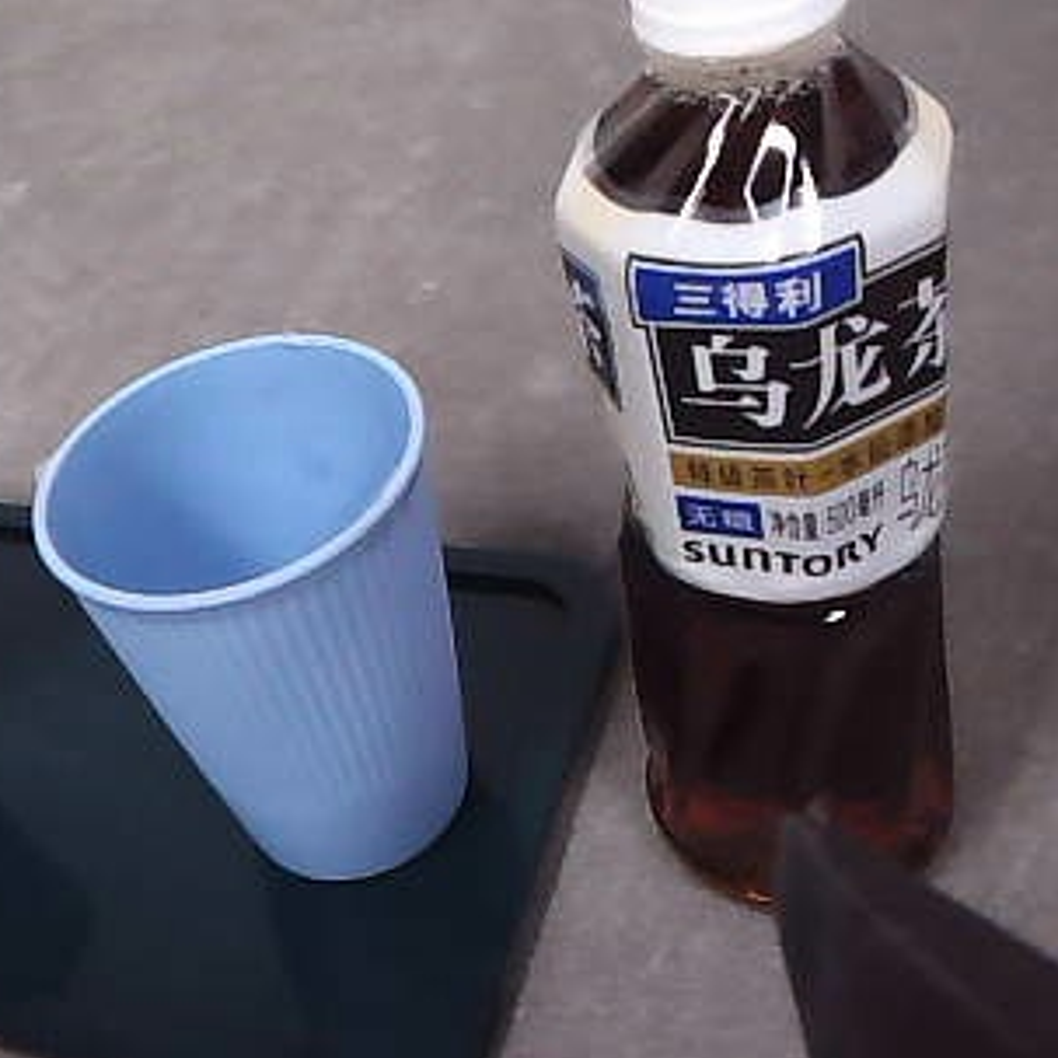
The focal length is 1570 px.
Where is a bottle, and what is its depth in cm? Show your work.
Pixel: (752, 200)
Edges: (598, 384), (944, 384)
Size in the image = 944 - 598 = 346 px
Real size ≈ 5.3 cm
Distance from the camera = focal length * real size / size in the image = 1570 * 5.3 / 346 = 24.0 cm
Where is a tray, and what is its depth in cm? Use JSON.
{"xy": [61, 902], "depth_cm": 38.0}
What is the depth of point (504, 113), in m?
0.610
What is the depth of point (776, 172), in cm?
22.6
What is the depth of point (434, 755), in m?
0.349
